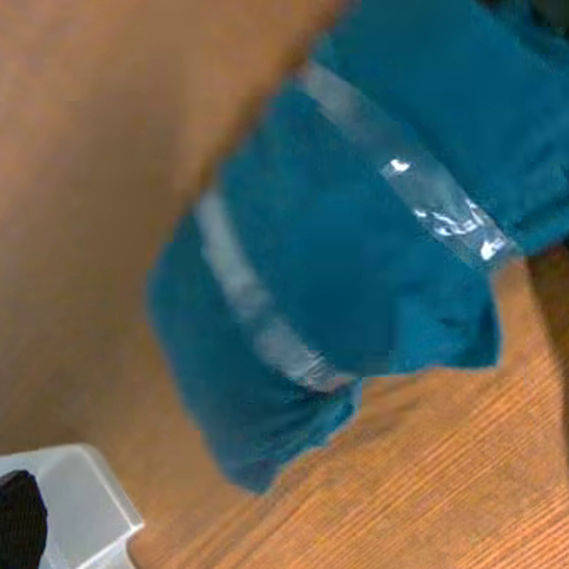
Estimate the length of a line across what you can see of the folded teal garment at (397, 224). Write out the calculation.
Actual span ≈ 12.0 cm
Endpoints: (263, 120), (494, 300)
Span in the image = √((494 - 263)² + (300 - 120)²) = 293 px
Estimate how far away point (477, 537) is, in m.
0.25
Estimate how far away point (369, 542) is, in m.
0.27
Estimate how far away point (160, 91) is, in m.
0.32
